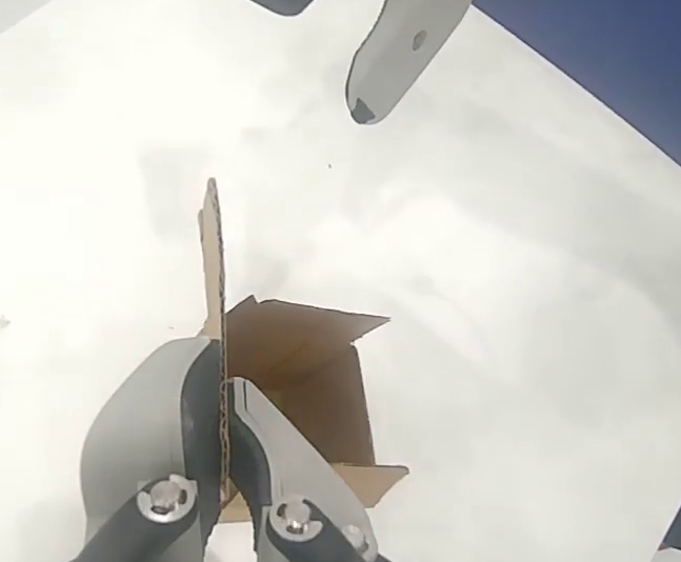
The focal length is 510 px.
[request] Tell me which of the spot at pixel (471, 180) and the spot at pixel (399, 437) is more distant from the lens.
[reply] the spot at pixel (471, 180)
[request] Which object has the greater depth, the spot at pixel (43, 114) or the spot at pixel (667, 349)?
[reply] the spot at pixel (667, 349)
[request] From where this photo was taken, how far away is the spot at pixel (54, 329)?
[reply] around 28.9cm
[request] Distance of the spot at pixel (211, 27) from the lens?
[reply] around 43.2cm
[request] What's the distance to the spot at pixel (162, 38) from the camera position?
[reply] around 41.5cm
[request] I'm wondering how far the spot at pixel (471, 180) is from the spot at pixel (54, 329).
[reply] around 32.4cm
